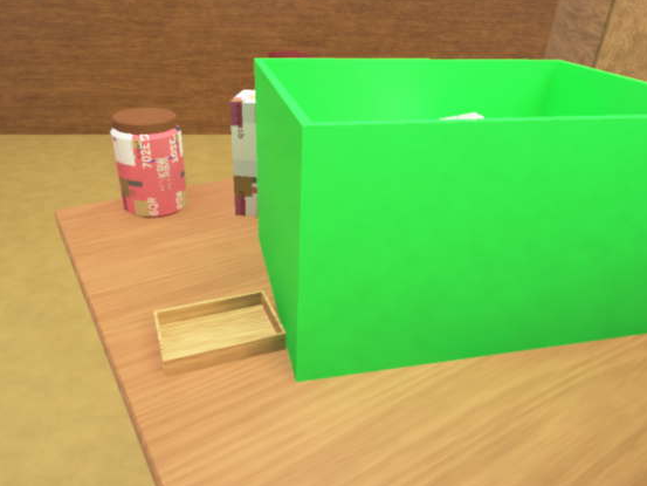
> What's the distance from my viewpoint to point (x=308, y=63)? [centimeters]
Estimated at 53.3cm.
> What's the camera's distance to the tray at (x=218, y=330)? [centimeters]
I'd estimate 46.0cm.
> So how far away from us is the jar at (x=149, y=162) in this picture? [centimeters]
Maybe 62.0cm.
